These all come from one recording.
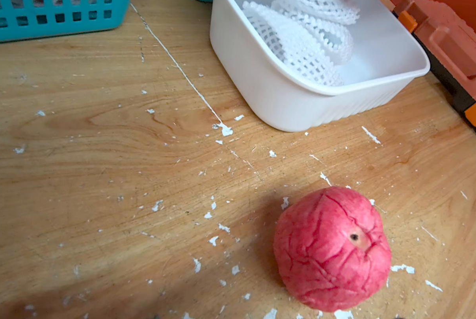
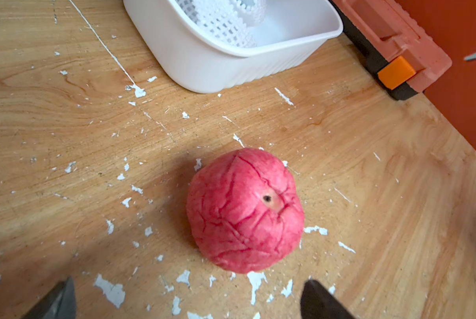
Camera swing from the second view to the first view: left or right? Left.
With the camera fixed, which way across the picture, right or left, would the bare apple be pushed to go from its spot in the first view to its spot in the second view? Left.
